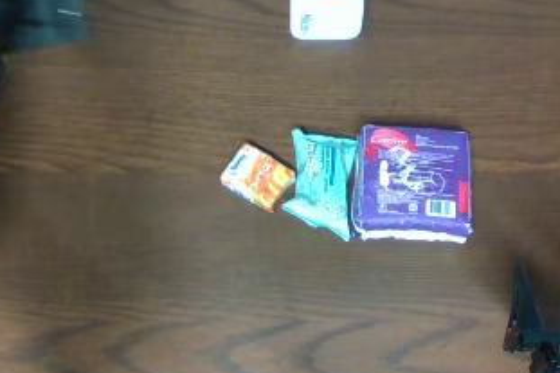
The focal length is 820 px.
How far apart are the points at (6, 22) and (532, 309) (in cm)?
48.7
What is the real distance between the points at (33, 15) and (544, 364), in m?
0.506
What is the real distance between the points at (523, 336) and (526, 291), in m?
0.049
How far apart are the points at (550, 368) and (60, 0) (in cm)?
51.0
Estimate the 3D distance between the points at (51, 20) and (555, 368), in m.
0.508
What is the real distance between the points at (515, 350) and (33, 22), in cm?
49.0
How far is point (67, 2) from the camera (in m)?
0.640
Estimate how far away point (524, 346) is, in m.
0.721
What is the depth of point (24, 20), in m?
0.622
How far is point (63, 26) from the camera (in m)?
0.635
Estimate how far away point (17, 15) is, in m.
0.605
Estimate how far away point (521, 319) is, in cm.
70.9
